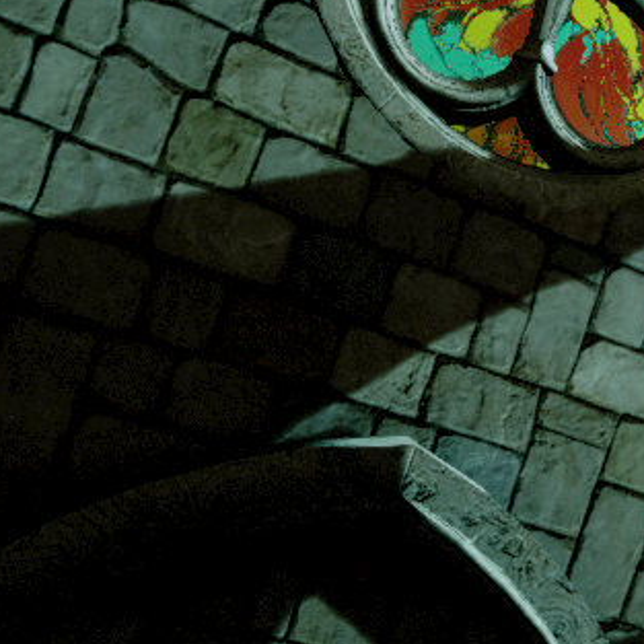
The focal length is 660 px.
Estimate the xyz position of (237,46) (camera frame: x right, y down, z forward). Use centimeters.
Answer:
(-37, -132, 325)

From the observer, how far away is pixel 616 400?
11.5 feet

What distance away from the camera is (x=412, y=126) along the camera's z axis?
131 inches

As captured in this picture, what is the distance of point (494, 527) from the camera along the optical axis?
3.31 meters

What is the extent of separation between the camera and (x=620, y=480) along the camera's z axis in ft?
11.6

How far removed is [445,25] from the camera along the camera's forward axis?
910cm

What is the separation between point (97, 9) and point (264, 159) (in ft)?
3.18

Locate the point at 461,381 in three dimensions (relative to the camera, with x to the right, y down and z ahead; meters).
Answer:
(0.77, 0.32, 3.43)

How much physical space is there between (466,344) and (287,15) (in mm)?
1866

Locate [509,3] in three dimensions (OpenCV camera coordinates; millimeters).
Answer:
(2764, -4632, 9153)

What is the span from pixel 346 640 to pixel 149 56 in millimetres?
2983

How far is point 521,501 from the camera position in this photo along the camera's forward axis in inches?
138

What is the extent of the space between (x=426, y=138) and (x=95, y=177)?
1589mm

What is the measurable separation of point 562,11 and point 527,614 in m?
3.23

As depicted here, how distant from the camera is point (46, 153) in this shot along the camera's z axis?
3242 millimetres

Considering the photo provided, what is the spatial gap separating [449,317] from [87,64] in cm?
208

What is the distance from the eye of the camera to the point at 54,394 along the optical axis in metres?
3.32

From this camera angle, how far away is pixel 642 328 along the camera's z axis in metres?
3.47

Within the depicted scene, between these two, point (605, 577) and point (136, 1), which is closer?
point (136, 1)
